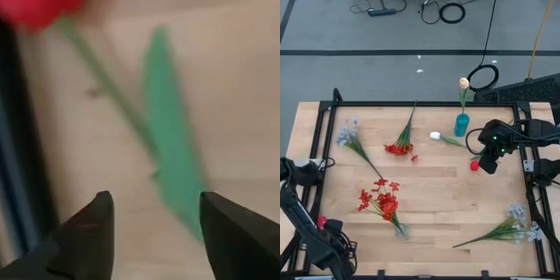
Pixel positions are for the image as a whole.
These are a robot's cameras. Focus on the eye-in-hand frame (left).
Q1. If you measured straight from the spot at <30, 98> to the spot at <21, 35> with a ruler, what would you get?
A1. 3.2 centimeters

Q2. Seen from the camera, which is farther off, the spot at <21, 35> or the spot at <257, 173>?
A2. the spot at <21, 35>

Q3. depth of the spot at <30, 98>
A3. 17.5 centimeters

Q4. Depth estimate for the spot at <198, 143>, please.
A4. 14.8 centimeters

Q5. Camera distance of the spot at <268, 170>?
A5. 14.0 centimeters

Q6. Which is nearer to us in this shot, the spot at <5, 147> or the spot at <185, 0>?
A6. the spot at <185, 0>

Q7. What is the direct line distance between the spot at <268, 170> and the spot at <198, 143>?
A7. 3.1 centimeters

